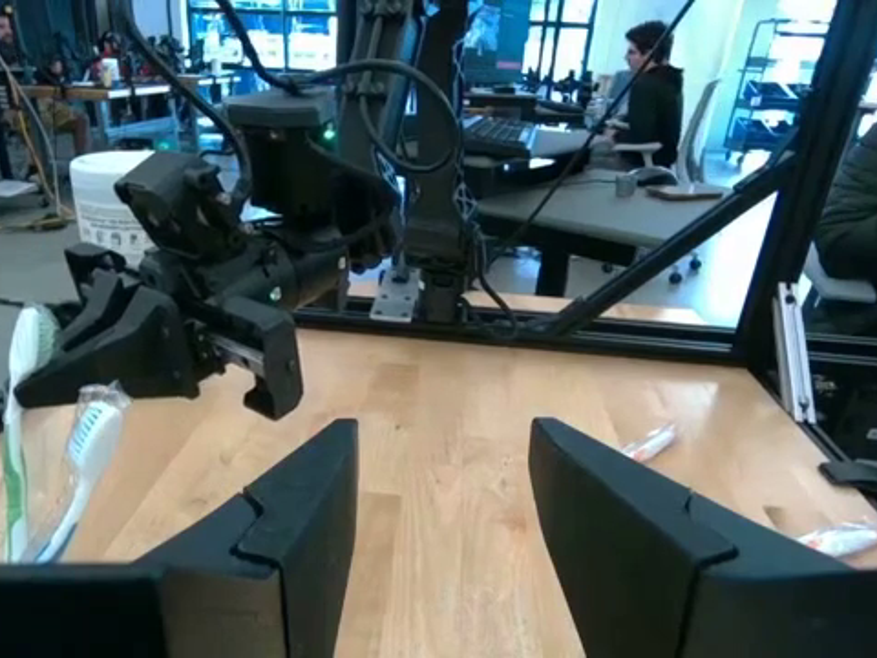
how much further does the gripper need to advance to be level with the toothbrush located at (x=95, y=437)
10.7 cm.

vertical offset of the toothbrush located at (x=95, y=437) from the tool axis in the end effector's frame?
6.2 cm down.

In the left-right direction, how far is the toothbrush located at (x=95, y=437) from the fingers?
12.5 cm left.

